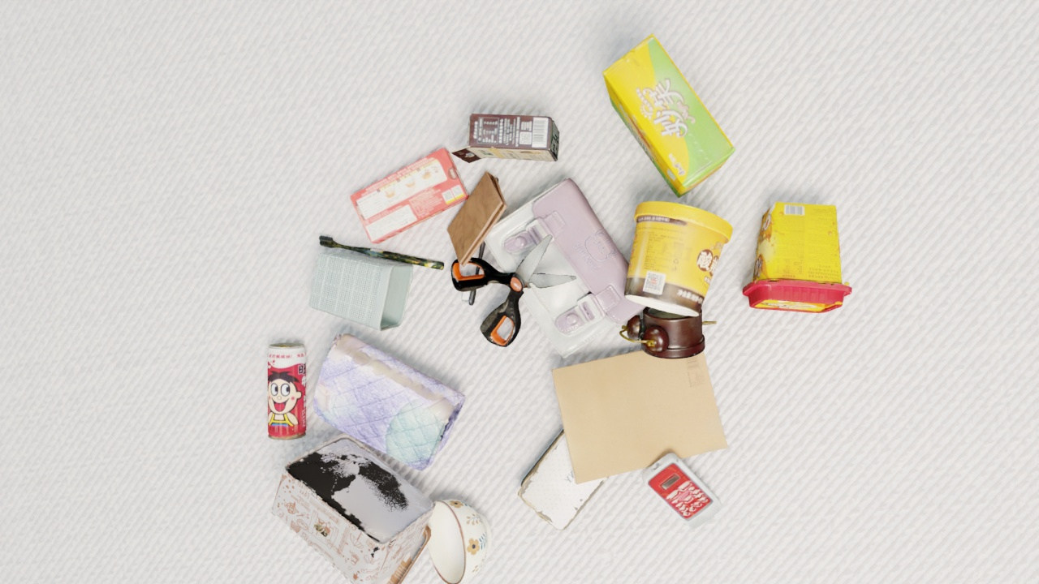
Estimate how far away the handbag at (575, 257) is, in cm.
97.8
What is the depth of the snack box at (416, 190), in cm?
103.4
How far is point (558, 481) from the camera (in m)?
0.98
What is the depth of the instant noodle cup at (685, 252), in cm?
90.0
